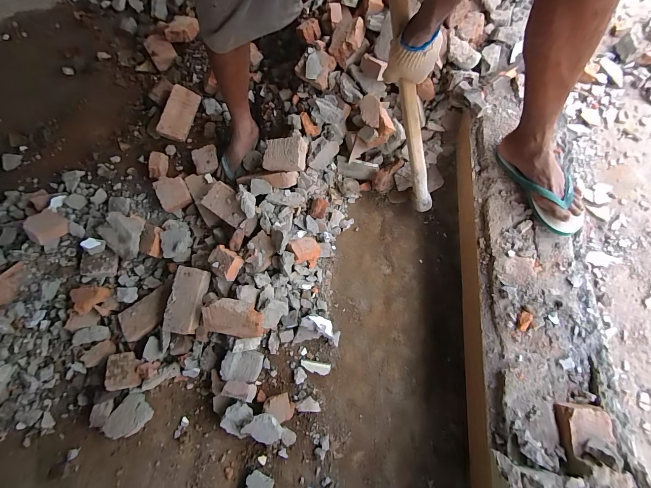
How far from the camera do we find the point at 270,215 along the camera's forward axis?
0.846 meters

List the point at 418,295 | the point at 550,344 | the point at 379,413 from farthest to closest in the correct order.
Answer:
the point at 418,295, the point at 379,413, the point at 550,344

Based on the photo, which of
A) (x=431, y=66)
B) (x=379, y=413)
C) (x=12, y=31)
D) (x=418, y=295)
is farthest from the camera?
(x=12, y=31)

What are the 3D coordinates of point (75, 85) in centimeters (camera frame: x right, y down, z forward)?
(-85.9, -54.4, 102.3)

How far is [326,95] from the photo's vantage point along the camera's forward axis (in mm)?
886

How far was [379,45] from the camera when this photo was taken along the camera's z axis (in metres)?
0.806

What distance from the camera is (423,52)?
51.8 centimetres

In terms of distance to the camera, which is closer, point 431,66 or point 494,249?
point 431,66

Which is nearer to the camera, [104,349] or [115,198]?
[104,349]

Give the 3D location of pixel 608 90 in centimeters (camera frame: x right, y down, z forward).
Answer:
(95.8, -52.0, 100.7)

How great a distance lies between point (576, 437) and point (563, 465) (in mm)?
57

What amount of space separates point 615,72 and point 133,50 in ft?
5.486

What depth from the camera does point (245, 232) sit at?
0.847m

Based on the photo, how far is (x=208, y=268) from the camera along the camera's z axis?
84.6 cm

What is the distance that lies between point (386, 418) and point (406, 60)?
83.0cm

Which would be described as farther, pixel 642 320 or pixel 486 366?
pixel 642 320

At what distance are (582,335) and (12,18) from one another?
6.442 feet

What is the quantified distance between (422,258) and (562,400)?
0.448 metres

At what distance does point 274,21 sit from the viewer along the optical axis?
0.604 metres

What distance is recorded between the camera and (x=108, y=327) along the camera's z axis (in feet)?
2.726

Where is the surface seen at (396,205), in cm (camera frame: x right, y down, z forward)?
(22.6, -12.2, 95.2)

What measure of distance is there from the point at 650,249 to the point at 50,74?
197.0 cm

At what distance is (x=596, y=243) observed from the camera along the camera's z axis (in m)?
0.872
